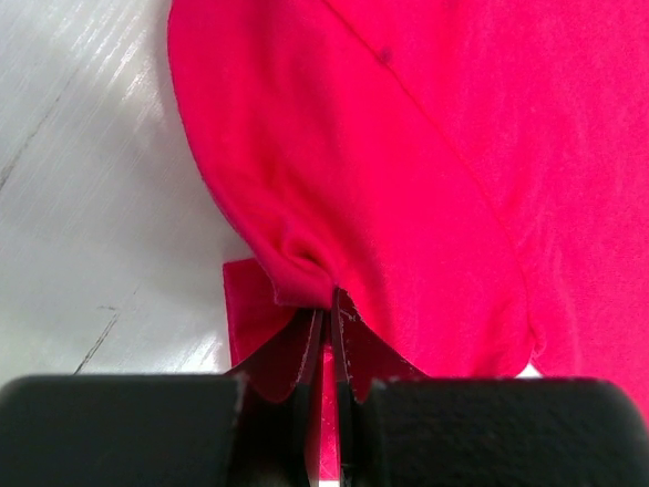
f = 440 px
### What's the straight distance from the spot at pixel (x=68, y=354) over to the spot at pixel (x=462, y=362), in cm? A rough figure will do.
approx. 16cm

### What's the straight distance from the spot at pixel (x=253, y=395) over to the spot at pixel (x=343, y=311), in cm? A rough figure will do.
approx. 8cm

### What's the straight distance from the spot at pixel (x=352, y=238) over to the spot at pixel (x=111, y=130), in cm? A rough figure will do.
approx. 8cm

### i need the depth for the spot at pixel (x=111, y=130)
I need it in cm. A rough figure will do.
approx. 11cm

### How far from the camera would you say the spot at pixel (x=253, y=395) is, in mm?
approx. 37mm

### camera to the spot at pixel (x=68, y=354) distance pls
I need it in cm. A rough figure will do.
approx. 12cm

